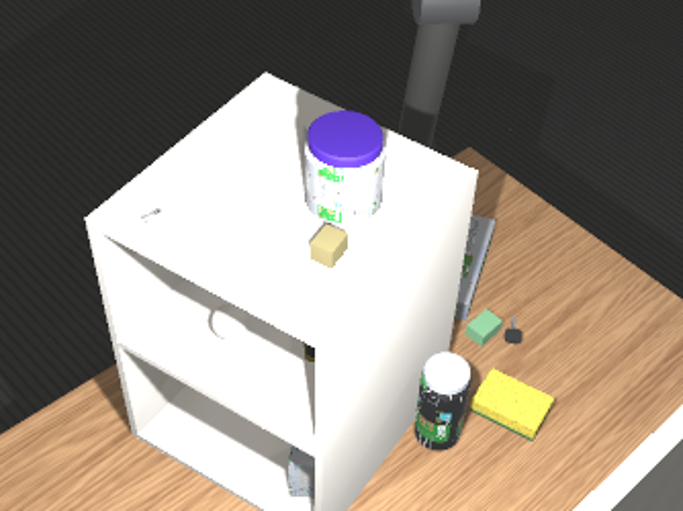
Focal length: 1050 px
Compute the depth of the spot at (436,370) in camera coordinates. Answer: 1.34 metres
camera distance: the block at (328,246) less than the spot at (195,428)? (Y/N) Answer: Y
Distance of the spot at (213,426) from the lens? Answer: 1.44 metres
